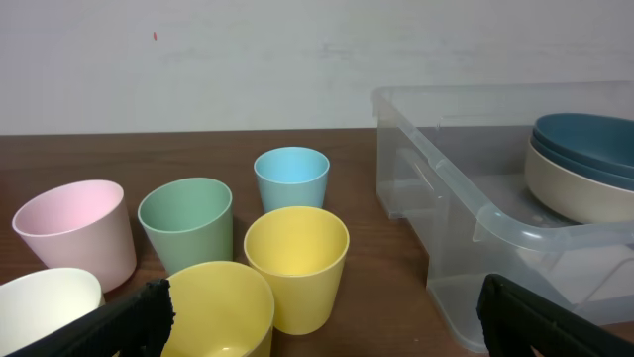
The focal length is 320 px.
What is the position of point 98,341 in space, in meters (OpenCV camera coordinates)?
(-0.046, 0.034, 0.066)

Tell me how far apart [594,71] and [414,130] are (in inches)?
21.08

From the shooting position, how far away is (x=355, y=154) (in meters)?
0.531

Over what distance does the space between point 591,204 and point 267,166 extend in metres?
0.343

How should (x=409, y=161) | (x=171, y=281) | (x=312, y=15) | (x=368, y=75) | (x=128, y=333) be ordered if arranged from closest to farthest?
(x=128, y=333) < (x=171, y=281) < (x=409, y=161) < (x=312, y=15) < (x=368, y=75)

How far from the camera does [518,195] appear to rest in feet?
1.395

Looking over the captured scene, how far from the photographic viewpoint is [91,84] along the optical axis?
54.7cm

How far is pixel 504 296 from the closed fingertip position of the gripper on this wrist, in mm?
51

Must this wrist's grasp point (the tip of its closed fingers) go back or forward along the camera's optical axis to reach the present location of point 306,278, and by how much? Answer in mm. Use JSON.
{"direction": "forward", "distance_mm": 117}

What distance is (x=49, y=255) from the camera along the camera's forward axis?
25.4 cm

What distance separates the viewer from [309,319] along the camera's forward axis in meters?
0.251

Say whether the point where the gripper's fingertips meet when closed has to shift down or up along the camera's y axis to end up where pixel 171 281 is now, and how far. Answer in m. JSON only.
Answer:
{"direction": "down", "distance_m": 0.031}

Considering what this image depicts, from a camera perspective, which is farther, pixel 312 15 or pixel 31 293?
pixel 312 15

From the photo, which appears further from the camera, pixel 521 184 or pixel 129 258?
pixel 521 184

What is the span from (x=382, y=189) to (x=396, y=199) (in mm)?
33

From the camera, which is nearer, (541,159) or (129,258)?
(129,258)

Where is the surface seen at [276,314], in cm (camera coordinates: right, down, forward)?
(-3.3, 10.4, 24.6)

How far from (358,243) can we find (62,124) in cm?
58.2

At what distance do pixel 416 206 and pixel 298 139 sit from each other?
30.3 cm

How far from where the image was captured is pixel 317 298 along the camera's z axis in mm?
237

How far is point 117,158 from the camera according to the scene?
0.511 m

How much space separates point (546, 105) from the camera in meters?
0.423

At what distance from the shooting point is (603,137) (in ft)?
1.373

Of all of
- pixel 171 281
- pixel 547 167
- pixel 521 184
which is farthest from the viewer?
pixel 521 184

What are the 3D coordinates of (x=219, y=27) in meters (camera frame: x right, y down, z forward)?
(-0.160, -0.243, 0.512)

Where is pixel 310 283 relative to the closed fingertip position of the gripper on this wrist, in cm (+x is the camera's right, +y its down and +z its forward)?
(-0.5, 3.7, 12.3)

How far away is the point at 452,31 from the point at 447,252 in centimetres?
42.9
